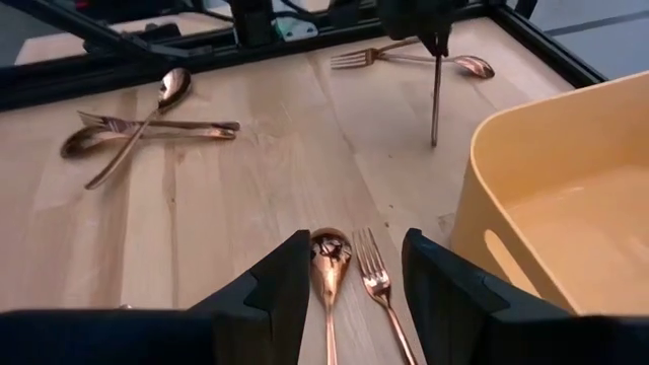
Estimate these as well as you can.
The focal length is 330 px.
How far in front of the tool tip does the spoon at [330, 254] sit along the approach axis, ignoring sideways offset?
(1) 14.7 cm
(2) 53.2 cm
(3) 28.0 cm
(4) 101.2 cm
(1)
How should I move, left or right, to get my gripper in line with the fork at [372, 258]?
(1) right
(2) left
(1)
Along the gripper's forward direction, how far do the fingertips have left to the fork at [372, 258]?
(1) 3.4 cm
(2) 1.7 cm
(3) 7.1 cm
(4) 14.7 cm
(4)
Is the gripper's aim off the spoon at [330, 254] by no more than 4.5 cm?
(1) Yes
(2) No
(2)
